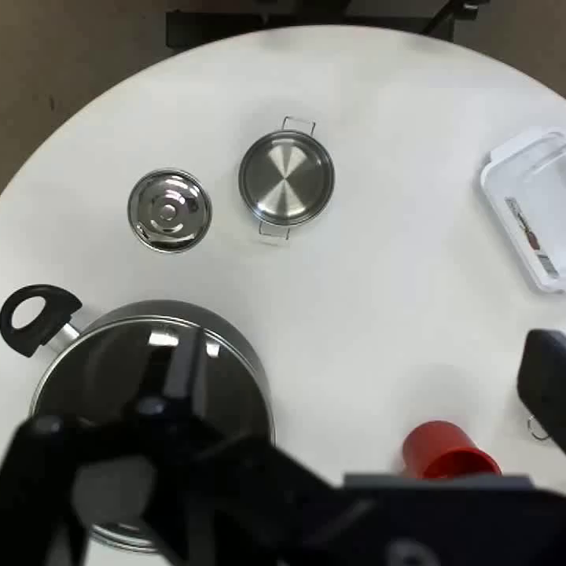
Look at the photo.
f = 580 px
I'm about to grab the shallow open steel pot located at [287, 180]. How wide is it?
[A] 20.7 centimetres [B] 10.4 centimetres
B
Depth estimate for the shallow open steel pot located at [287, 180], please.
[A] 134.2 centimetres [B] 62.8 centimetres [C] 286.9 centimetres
B
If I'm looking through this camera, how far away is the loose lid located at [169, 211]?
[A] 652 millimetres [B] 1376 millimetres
A
